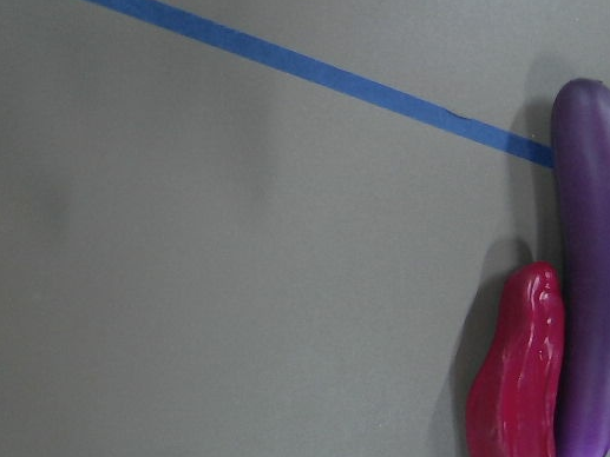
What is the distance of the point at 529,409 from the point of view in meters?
0.265

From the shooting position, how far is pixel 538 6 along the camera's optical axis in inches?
10.60

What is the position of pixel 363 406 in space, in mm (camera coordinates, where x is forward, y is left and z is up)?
(280, -30, -92)

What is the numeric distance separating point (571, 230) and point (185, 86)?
0.637ft

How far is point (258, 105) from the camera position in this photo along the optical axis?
9.87 inches

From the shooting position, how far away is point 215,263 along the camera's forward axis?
0.256m

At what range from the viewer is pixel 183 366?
260mm

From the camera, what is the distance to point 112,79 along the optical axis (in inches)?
9.36

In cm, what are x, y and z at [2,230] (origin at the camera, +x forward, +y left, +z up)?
(23.8, 13.2, -0.1)

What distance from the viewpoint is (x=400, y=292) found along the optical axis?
0.276 m

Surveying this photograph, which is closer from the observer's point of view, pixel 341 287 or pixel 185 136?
pixel 185 136

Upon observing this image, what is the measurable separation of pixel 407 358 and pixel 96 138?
18.4cm

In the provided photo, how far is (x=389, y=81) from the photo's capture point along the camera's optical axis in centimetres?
26.1

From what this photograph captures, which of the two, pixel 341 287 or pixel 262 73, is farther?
pixel 341 287

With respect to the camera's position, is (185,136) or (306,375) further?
(306,375)

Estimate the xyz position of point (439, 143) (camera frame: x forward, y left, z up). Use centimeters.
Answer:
(26.9, -6.6, 4.2)

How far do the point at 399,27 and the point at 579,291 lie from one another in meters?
0.154

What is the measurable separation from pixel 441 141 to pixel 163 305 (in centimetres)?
15.5

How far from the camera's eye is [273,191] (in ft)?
0.843

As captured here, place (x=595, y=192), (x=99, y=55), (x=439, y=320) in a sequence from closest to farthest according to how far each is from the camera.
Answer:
(x=99, y=55) → (x=595, y=192) → (x=439, y=320)

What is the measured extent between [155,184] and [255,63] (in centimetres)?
7.1

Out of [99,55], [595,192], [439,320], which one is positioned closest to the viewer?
[99,55]

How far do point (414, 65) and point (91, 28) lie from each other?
14.5cm
